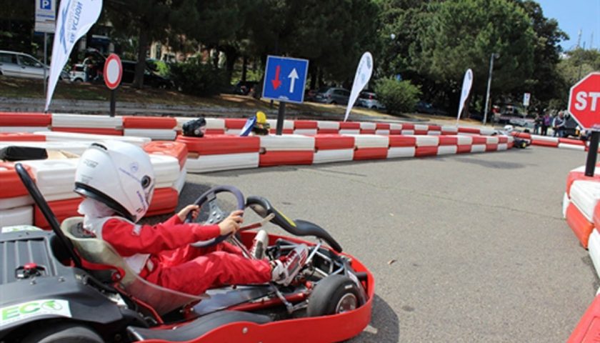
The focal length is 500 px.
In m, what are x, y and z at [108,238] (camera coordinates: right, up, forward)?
(-0.92, -0.32, 2.38)

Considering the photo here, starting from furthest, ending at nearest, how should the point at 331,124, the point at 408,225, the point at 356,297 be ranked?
1. the point at 331,124
2. the point at 408,225
3. the point at 356,297

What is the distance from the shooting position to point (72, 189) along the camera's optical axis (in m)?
4.18

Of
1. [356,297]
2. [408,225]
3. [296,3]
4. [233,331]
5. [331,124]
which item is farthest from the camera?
[296,3]

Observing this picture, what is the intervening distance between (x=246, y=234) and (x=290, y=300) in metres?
0.79

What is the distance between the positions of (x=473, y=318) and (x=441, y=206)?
11.3 feet

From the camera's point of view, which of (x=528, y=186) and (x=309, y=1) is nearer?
(x=528, y=186)

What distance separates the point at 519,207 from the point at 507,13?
3669 centimetres

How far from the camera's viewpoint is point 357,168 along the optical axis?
9406 mm

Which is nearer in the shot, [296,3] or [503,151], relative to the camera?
[503,151]

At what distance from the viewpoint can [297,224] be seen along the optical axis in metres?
3.35

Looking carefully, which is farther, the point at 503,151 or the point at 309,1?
the point at 309,1

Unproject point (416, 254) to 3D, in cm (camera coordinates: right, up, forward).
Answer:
(108, -77, 464)

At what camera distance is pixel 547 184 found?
32.1 feet

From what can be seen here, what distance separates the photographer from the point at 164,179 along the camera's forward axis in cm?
507

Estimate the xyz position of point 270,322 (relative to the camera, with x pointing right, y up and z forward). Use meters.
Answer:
(-0.16, -0.79, 2.62)

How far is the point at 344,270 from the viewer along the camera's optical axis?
10.8 feet

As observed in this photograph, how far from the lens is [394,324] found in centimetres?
326

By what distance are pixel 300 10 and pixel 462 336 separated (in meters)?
25.9

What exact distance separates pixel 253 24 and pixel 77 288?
2538cm

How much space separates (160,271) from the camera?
8.82 feet

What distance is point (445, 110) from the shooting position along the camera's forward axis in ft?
168

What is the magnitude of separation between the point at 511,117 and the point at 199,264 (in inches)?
1816
